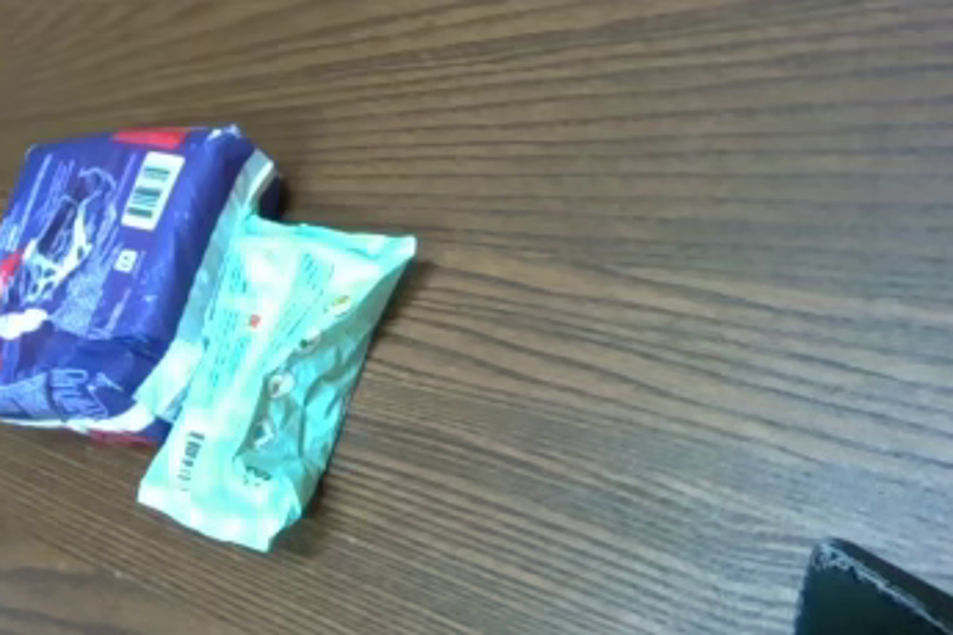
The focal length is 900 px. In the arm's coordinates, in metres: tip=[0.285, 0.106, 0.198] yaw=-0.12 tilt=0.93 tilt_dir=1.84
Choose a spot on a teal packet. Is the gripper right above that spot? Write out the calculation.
Teal packet: at (307, 277)
Where the gripper would land: (679, 630)
Offset right in the image ≈ -0.115 m
Offset up in the image ≈ 0.123 m
Image right, in the arm's axes = (cos(yaw), sin(yaw)) = (cos(-0.12), sin(-0.12)) = (0.993, -0.120)
Image up, in the arm's axes = (-sin(yaw), cos(yaw)) = (0.120, 0.993)
Move = offset right × image right + offset up × image up = -0.115 × (0.993, -0.120) + 0.123 × (0.120, 0.993) = (-0.099, 0.136) m
Target = tip + move = (0.285, 0.106) + (-0.099, 0.136) = (0.186, 0.242) m
Length of the move = √((-0.099)² + 0.136²) = 0.168 m
Lined up (within 0.02 m)? 0.168 ≥ 0.02, so no
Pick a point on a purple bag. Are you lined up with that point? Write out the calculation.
Purple bag: at (70, 352)
Where the gripper would land: (679, 630)
Offset right in the image ≈ -0.205 m
Offset up in the image ≈ 0.099 m
Image right, in the arm's axes = (cos(yaw), sin(yaw)) = (cos(-0.12), sin(-0.12)) = (0.993, -0.120)
Image up, in the arm's axes = (-sin(yaw), cos(yaw)) = (0.120, 0.993)
Move = offset right × image right + offset up × image up = -0.205 × (0.993, -0.120) + 0.099 × (0.120, 0.993) = (-0.192, 0.123) m
Target = tip + move = (0.285, 0.106) + (-0.192, 0.123) = (0.093, 0.229) m
Length of the move = √((-0.192)² + 0.123²) = 0.228 m
Lined up (within 0.02 m)? 0.228 ≥ 0.02, so no
